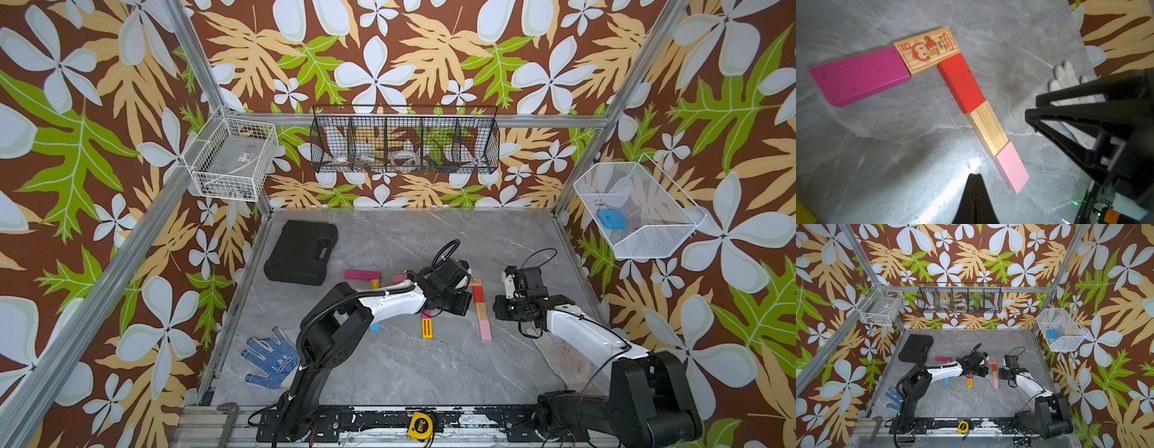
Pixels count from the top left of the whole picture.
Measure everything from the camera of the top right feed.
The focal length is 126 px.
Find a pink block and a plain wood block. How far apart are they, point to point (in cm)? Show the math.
Pink block: at (1010, 166), depth ≈ 16.4 cm
Plain wood block: at (986, 128), depth ≈ 15.3 cm
Difference in the image plane ≈ 5.8 cm
Depth difference = 16.4 - 15.3 = 1.1 cm
Total distance = √(difference in the image plane² + depth difference²) = √(5.8² + 1.1²) = 5.9 cm
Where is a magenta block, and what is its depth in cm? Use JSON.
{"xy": [859, 76], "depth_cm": 10.2}
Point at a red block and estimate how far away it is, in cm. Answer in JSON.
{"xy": [960, 83], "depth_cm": 14.2}
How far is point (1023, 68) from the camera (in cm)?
21.2
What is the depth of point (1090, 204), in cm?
25.5
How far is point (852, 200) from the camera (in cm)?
10.5
